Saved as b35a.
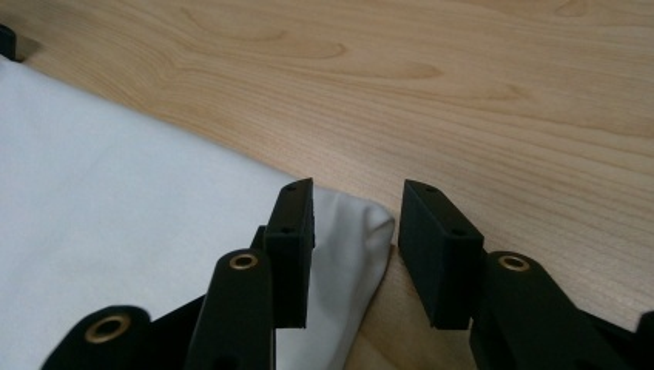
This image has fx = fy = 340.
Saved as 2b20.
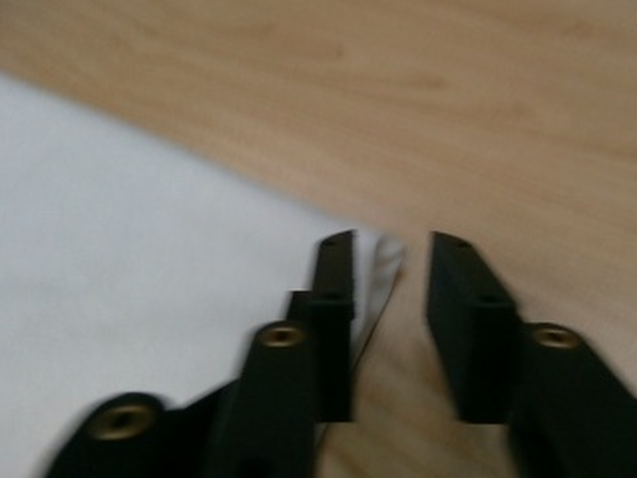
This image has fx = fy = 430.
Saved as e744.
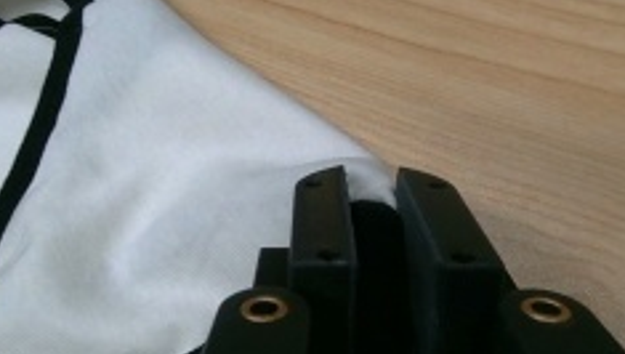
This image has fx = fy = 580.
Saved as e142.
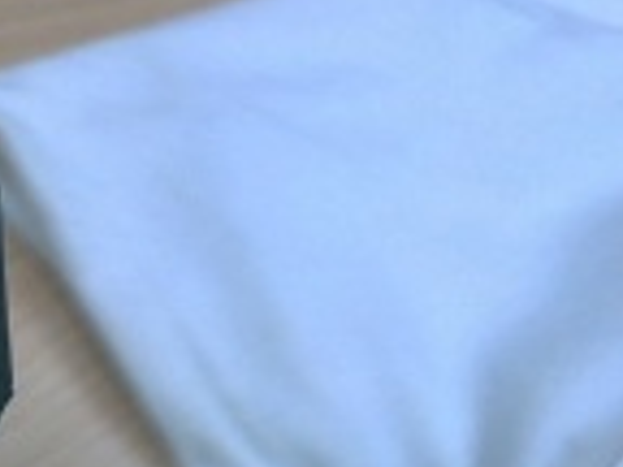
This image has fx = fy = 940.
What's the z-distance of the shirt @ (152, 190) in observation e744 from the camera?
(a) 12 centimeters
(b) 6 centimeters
(a)

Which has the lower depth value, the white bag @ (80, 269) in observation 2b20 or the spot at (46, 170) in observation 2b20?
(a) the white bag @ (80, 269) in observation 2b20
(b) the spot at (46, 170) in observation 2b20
(a)

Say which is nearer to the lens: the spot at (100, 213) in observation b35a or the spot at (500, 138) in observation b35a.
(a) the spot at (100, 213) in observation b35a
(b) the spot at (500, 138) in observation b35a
(b)

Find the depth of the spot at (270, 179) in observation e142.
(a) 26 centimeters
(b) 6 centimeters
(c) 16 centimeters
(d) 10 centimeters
(a)

